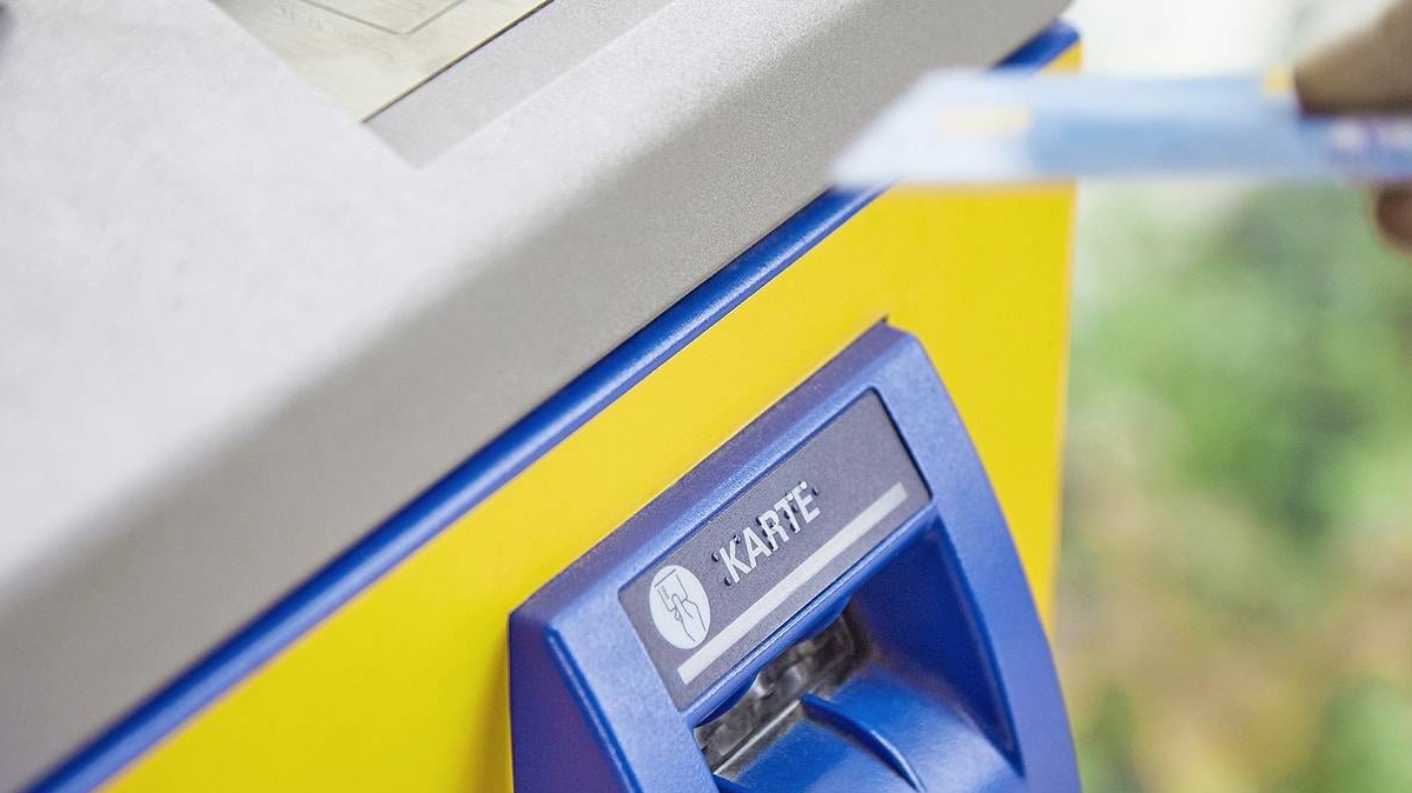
Of the black slot opening located at (782, 691) and the blue bank card located at (1132, 132), the one farther from the camera is the black slot opening.
